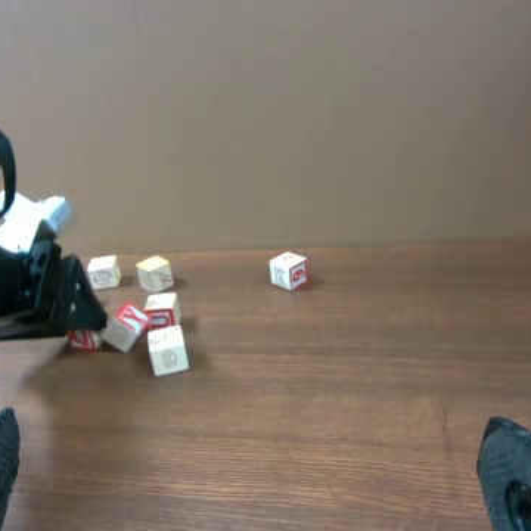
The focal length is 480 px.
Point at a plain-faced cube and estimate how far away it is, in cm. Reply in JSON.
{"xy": [288, 266], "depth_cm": 52.2}
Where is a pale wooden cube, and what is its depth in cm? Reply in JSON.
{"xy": [157, 279], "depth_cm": 55.6}
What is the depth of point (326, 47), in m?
0.53
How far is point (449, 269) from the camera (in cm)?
54.0
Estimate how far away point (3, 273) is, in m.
0.38
